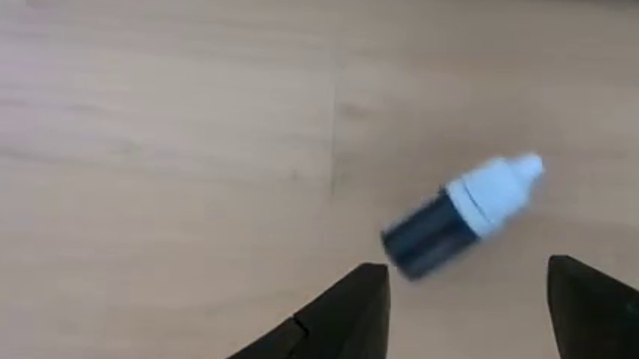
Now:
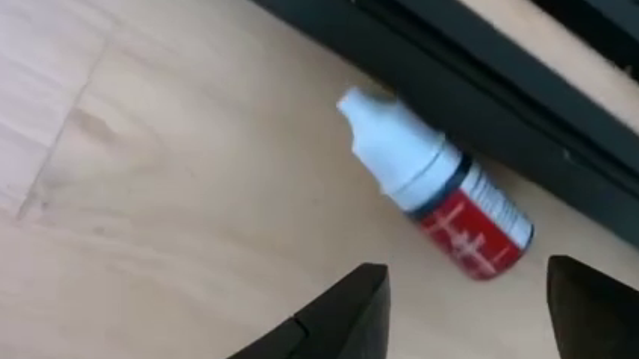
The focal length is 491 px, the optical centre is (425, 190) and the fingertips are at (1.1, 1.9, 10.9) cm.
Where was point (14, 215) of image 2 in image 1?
[328, 191]
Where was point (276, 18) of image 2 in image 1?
out of view
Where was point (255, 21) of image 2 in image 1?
out of view
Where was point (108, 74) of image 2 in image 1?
[349, 72]
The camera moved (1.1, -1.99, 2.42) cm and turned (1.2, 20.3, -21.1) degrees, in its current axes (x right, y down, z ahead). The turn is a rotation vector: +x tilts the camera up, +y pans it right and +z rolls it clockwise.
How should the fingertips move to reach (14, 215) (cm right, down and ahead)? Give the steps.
Match in image 1: (328, 191)
Lens distortion: small
Corrected for the turn = (328, 191) rotated by (-1.2, -20.3, 21.1) degrees = (135, 127)
Shift in x = 135 - 14 = 121 px
Pixels from centre = 135 - 425 = -290 px
Depth = (focal length * move right - pixels from centre * move ahead) / shift = (491 * 1.1 - (-290) * 2.42) / 121 = (540.1 - (-701.8)) / 121 = 1241.9 / 121 = 10.3 cm
Right of the camera: about -8.8 cm
Down from the camera: about 0.5 cm
Offset = (right, down, depth) - fingertips = (-8.8, 0.5, 10.3) - (1.1, 1.9, 10.9) = (-9.9, -1.4, -0.6) cm
Between the fingers? no
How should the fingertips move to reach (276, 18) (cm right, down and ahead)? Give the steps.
Match in image 1: out of view, so can't triangulate
Depth: about 9.8 cm
Right of the camera = (x - centre x) * depth / focal length = (276 - 425) * 9.8 / 491 = -3.0 cm
Down from the camera = (y - centre y) * depth / focal length = (18 - 190) * 9.8 / 491 = -3.4 cm
Offset = (right, down, depth) - fingertips = (-3.0, -3.4, 9.8) - (1.1, 1.9, 10.9) = (-4.1, -5.3, -1.1) cm
Between the fingers? no
